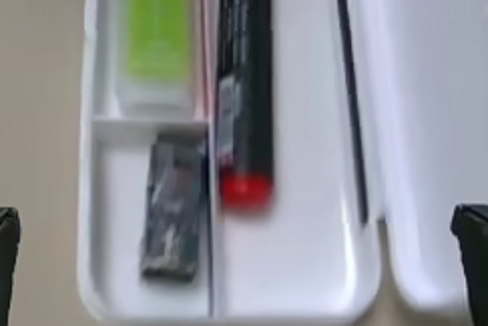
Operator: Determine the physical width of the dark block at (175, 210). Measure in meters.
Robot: Approximately 0.018 meters.
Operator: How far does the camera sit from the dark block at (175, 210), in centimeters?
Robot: Around 24.1 centimeters.
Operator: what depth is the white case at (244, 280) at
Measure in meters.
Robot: The white case at (244, 280) sits about 0.237 meters away.
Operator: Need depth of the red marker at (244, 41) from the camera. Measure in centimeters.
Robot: Approximately 25.5 centimeters.
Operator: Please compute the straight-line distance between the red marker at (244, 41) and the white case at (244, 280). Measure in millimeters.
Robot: Best guess: 77 millimeters.
